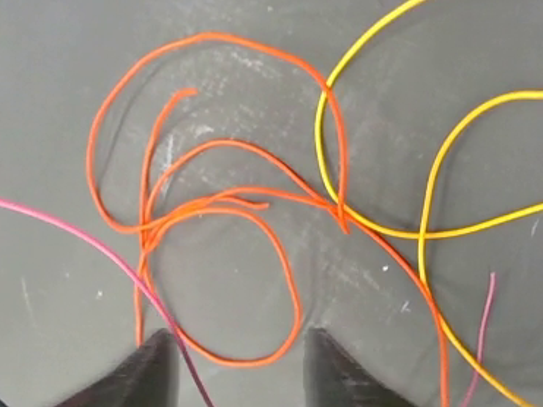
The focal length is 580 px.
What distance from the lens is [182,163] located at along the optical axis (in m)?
0.252

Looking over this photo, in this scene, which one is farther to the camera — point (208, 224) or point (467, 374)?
point (208, 224)

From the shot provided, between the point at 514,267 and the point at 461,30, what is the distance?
84 millimetres

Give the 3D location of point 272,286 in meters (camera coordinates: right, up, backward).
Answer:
(0.001, -0.035, -0.240)

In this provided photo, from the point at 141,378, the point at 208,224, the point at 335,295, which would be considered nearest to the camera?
the point at 141,378

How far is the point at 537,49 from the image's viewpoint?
0.635ft

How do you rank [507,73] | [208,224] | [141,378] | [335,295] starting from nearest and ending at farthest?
[141,378] → [507,73] → [335,295] → [208,224]

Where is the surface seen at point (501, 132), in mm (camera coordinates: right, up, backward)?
(78, 24, -200)

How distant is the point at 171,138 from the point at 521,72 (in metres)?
0.139

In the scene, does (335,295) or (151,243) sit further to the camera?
(151,243)

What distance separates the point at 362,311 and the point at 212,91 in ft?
0.356

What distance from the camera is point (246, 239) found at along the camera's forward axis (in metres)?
0.243

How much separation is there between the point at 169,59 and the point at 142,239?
0.079 m

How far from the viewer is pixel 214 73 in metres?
0.242

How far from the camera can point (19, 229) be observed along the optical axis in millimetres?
296

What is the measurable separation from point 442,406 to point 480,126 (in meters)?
0.105

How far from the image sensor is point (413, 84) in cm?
21.0

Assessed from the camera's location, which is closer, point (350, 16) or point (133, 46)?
point (350, 16)

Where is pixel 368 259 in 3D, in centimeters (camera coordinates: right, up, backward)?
(3.7, -2.2, -22.2)

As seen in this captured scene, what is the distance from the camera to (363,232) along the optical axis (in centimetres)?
22.2

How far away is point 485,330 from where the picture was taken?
207mm

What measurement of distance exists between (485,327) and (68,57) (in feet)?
0.708

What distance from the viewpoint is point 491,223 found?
203 mm
